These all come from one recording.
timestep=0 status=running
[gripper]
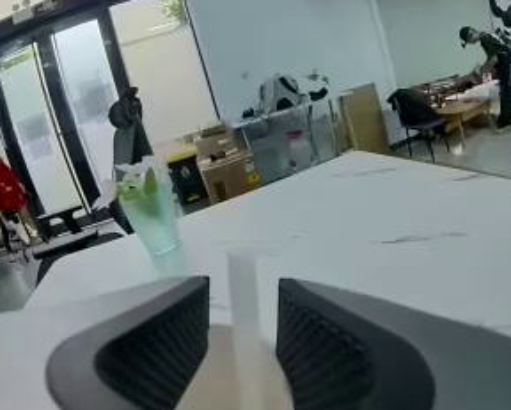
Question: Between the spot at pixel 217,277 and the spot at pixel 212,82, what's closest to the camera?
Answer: The spot at pixel 217,277.

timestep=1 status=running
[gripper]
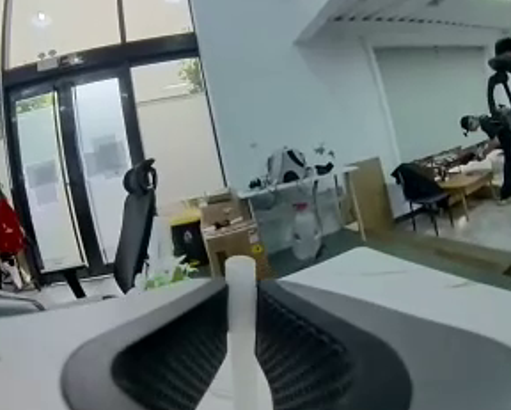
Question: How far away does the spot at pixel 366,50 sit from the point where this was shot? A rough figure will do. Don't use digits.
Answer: Ten feet.

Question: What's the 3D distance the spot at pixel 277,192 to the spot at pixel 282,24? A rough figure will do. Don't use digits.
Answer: Seven feet.

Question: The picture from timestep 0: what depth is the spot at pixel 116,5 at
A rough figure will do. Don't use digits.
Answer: Seven feet.

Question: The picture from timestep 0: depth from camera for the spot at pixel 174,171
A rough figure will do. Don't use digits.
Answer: Nine feet.

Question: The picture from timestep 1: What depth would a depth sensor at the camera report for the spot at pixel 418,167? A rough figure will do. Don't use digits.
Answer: Ten feet.

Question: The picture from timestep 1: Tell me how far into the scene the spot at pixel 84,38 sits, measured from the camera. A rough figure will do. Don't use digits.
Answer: Eight feet.

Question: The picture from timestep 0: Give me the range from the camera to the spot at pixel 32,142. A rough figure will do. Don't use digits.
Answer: Eight feet.

